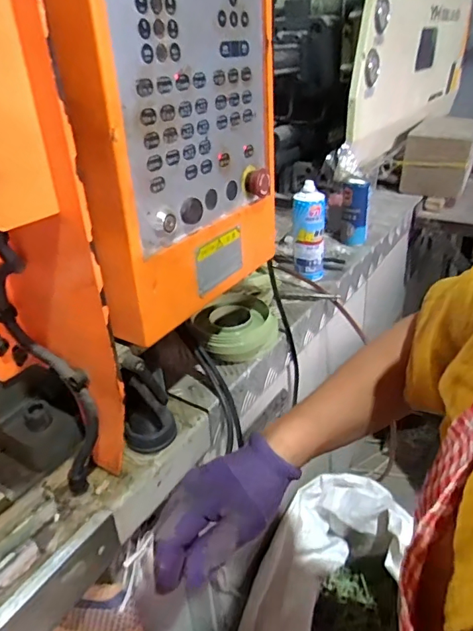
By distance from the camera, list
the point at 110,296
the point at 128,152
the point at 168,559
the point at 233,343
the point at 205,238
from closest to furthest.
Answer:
the point at 168,559 < the point at 128,152 < the point at 110,296 < the point at 205,238 < the point at 233,343

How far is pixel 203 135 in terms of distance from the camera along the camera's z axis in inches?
20.05

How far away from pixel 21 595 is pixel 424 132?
4.615ft

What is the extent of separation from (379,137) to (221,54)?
3.515ft

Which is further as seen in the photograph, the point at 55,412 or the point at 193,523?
the point at 55,412

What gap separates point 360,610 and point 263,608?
0.825 ft

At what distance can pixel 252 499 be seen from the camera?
36.9 centimetres

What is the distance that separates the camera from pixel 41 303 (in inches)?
20.14

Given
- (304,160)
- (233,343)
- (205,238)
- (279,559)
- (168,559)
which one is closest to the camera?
(168,559)

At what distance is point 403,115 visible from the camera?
145.3cm

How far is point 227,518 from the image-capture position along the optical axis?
0.365 meters

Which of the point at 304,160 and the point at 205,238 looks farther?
the point at 304,160

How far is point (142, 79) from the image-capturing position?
420mm

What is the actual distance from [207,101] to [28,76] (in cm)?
20.9

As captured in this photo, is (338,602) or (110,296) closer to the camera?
(110,296)

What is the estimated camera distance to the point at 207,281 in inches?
22.49

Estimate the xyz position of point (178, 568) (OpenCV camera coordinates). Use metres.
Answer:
(-0.044, 0.191, 0.364)

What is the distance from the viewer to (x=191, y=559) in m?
0.362

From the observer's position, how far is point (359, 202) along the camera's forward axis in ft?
3.488

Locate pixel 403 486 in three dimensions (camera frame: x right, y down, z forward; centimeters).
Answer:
(53.2, 54.5, 151.2)

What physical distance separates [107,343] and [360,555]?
3.166ft

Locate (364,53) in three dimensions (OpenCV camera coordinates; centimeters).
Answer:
(29.0, -59.7, 102.4)

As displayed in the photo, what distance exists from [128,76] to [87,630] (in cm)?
72.0
